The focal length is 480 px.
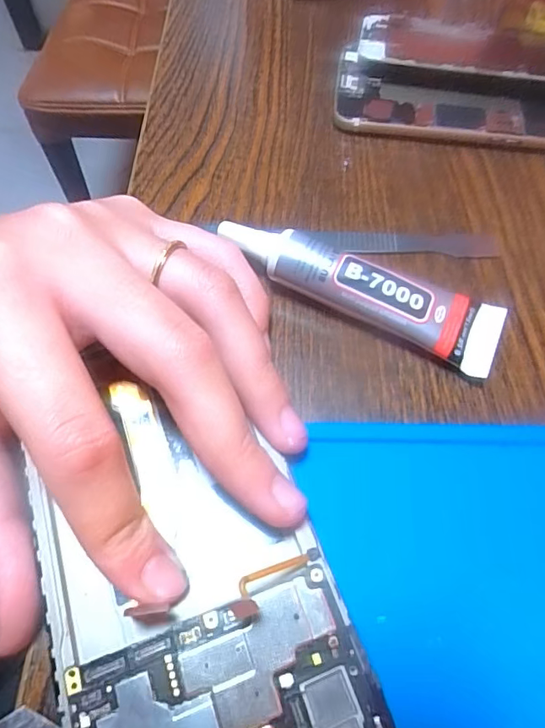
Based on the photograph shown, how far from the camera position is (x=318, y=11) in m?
0.28

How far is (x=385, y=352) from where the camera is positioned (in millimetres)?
167

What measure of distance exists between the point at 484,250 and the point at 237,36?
18.0cm

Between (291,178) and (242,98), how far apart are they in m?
0.06

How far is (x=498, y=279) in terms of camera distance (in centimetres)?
18.4

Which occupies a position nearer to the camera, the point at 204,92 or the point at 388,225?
the point at 388,225

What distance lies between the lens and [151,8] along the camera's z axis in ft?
2.94

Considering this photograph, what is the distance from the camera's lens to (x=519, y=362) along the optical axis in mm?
167

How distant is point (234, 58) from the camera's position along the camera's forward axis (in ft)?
0.82

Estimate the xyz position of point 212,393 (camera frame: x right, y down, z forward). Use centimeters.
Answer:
(-1.5, 0.8, 12.1)

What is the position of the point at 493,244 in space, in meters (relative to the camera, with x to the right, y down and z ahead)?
(0.088, -0.048, 0.192)

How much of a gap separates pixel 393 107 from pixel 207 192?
0.327ft

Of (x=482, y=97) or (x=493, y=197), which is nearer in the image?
(x=493, y=197)

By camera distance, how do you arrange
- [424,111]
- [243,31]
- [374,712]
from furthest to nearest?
[243,31], [424,111], [374,712]

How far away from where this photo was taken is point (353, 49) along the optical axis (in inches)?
9.70

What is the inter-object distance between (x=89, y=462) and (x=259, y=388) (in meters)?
0.05

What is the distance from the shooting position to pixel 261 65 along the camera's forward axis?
0.814ft

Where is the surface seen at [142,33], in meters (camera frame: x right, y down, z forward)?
(-0.255, -0.647, 0.945)

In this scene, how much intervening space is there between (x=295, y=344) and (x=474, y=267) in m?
0.08

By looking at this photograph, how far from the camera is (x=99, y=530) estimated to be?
11.3 cm

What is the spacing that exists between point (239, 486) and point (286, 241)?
3.51 inches

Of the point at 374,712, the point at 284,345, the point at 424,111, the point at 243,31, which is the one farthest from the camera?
the point at 243,31

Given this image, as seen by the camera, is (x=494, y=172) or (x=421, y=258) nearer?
(x=421, y=258)
